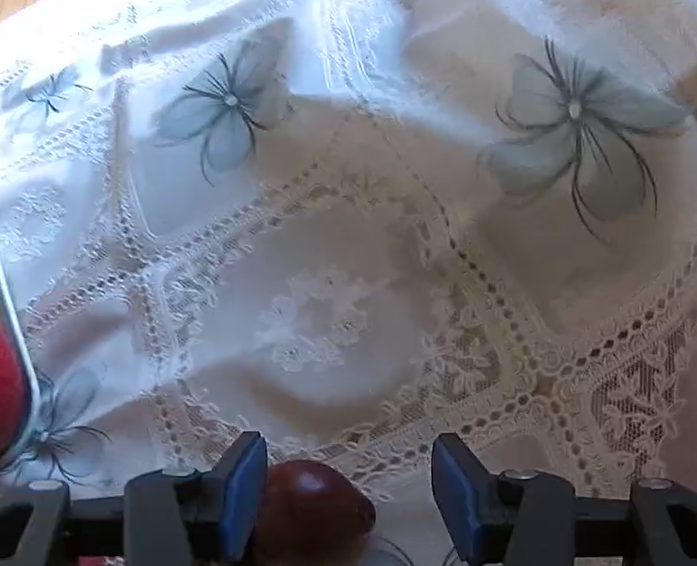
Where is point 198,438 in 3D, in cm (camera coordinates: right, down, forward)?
(-5.7, 5.9, 22.1)

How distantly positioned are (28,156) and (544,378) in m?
0.320

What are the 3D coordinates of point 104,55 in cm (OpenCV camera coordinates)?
(-17.1, -16.0, 38.4)

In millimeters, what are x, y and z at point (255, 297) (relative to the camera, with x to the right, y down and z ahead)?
(-37, 6, 244)

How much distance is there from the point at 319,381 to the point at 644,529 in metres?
0.154

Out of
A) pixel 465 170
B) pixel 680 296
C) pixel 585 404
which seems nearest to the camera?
pixel 680 296

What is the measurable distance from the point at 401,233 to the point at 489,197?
0.042 metres

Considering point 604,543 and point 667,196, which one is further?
point 667,196

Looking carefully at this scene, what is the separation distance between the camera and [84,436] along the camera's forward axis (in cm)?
23.6

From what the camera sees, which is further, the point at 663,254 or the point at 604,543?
the point at 663,254

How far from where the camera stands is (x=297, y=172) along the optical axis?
0.853ft

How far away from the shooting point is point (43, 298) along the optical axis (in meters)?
0.277

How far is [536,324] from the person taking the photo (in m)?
0.195

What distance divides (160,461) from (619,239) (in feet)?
0.598

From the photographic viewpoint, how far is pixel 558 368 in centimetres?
18.7

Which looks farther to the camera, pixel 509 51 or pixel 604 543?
pixel 509 51

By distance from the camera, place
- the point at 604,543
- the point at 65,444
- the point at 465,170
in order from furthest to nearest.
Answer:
the point at 65,444, the point at 465,170, the point at 604,543

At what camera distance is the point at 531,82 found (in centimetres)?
19.2

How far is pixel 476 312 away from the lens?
208mm

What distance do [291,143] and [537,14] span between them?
0.119 metres

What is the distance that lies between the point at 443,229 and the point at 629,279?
6.8 centimetres

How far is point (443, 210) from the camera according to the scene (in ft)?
0.699

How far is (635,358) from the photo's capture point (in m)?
0.171
